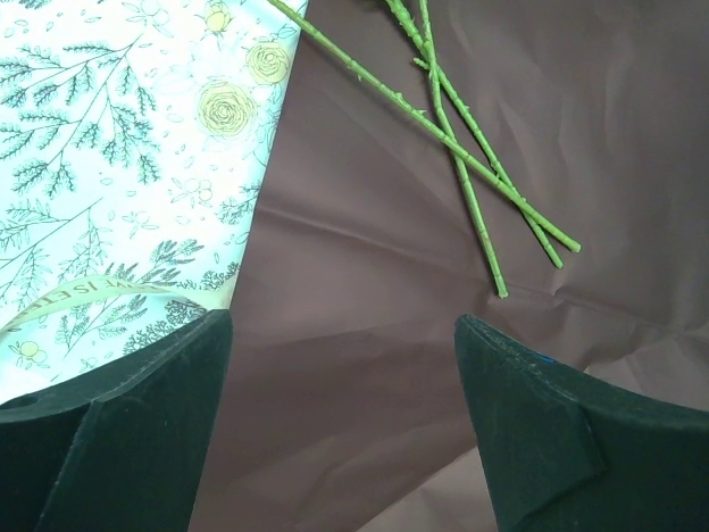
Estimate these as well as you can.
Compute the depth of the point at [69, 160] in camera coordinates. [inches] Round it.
10 inches.
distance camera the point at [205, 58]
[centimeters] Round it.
27 centimeters.
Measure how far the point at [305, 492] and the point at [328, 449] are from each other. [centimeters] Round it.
3 centimeters.
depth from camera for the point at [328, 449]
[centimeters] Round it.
31 centimeters.
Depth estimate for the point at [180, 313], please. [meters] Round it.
0.29 meters.
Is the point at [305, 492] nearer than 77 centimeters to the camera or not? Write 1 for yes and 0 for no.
1
